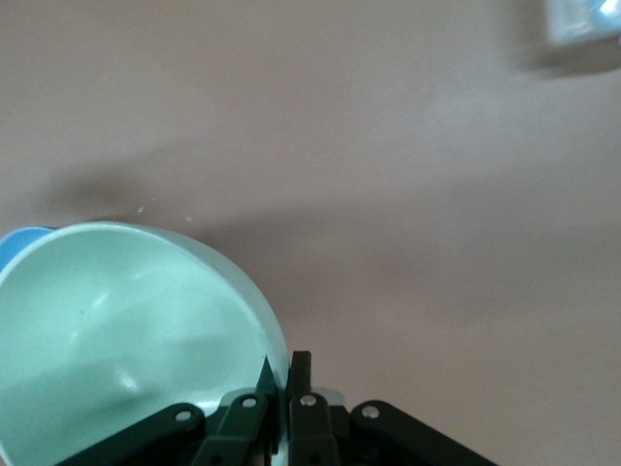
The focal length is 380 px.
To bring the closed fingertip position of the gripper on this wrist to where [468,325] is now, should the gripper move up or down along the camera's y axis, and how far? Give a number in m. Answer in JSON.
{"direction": "down", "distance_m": 0.031}

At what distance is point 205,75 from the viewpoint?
370 mm

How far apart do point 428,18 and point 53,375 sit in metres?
0.372

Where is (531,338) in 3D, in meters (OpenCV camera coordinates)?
(0.214, 0.102, 0.364)

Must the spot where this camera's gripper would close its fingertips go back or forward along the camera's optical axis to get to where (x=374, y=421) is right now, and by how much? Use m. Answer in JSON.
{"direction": "back", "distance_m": 0.060}

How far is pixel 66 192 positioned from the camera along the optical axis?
425 mm

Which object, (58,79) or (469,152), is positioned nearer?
(469,152)

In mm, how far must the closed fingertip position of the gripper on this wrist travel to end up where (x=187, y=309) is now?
62

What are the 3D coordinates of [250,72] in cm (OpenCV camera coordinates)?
(-6.0, -15.7, 36.2)

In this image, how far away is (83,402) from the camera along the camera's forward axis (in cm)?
17.2

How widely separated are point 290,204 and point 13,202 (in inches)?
13.16

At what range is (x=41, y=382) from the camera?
16.1 centimetres

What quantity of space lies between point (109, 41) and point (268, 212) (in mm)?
237

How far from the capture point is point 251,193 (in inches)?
15.39

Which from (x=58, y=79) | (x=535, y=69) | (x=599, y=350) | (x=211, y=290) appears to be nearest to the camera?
(x=211, y=290)

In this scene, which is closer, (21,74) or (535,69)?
(535,69)

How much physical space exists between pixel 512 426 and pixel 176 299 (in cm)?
37.3

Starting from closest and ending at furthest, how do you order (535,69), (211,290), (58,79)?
(211,290) < (535,69) < (58,79)

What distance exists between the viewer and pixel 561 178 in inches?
13.37

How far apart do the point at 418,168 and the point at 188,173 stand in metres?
0.236

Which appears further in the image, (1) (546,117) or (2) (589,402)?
(2) (589,402)

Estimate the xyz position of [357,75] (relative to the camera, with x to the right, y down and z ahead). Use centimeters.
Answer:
(4.1, -14.8, 34.7)

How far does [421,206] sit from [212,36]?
0.856 feet

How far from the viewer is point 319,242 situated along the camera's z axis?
0.385 m

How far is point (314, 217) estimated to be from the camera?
38.2 centimetres

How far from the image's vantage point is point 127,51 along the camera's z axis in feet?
1.241

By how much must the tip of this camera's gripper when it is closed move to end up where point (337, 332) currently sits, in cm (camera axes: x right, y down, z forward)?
(3.6, 4.4, 23.3)
